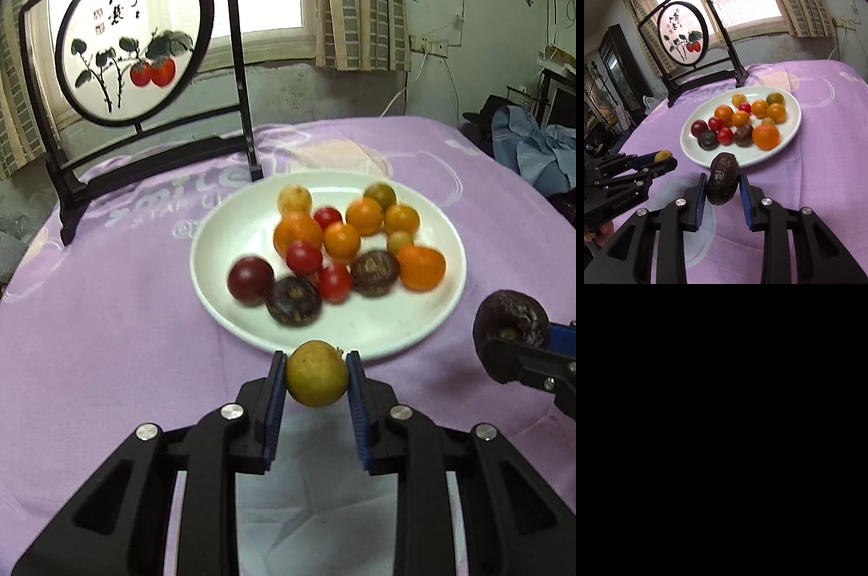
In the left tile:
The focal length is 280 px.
Prompt: Okay, the yellow-green fruit located at <316, 373> versus the white plate located at <232, 238>: which one's closer to the camera?
Response: the yellow-green fruit

Prompt: Please work out how wide the yellow-green fruit located at <316, 373> is. Use centimetres.
Response: 2.5 cm

